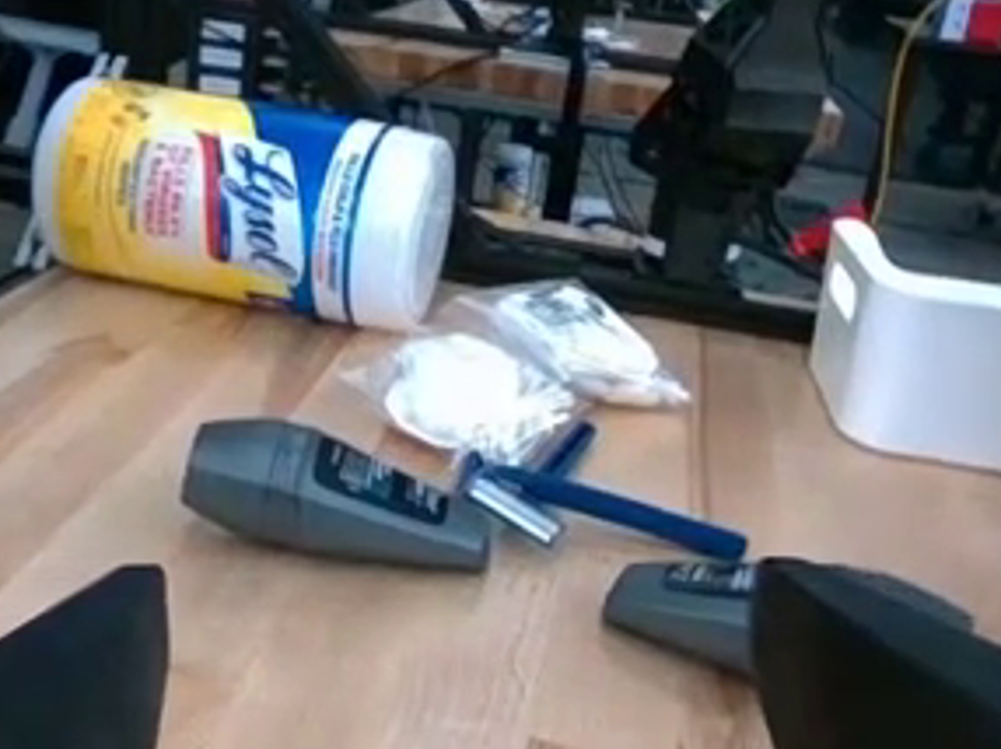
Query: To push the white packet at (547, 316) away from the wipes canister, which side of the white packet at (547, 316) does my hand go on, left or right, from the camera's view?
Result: left
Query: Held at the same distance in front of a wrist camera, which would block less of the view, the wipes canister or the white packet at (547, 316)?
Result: the white packet
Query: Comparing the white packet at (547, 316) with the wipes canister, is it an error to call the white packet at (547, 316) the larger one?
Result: yes
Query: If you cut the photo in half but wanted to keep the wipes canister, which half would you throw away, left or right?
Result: right
